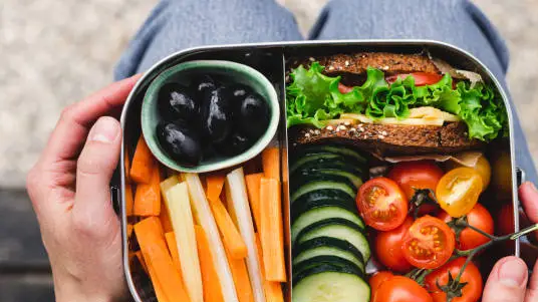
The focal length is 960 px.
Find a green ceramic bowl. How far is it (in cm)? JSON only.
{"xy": [213, 70], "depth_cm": 51.4}
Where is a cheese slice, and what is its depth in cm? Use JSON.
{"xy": [410, 120], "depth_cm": 51.3}
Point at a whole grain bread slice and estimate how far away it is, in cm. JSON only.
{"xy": [390, 138], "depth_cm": 51.0}
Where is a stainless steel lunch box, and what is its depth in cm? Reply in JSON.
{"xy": [277, 79], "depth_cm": 53.0}
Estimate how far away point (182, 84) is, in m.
0.52
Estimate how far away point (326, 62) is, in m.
0.52
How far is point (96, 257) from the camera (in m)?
0.50
